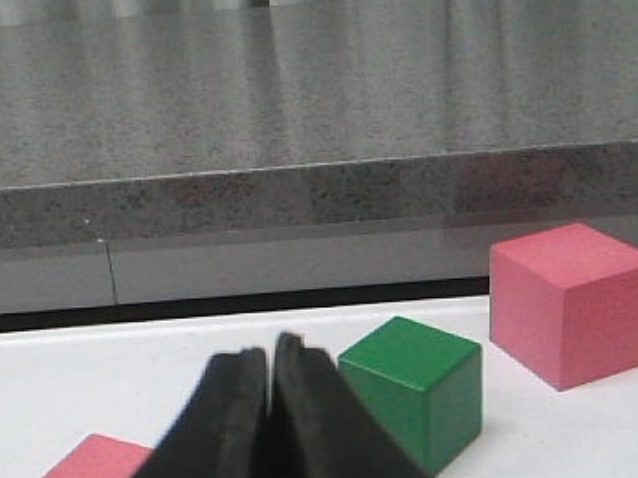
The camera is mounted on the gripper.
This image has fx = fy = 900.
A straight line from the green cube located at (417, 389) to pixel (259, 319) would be 17.8 cm long.
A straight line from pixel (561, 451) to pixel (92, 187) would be 28.7 cm long.
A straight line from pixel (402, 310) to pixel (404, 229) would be 4.9 cm long.
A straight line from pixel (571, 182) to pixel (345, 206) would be 13.1 cm long.
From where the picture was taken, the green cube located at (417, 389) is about 38.7 cm away.
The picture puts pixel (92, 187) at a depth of 51.4 cm.
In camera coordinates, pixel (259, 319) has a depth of 54.7 cm.
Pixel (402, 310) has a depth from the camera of 55.0 cm.
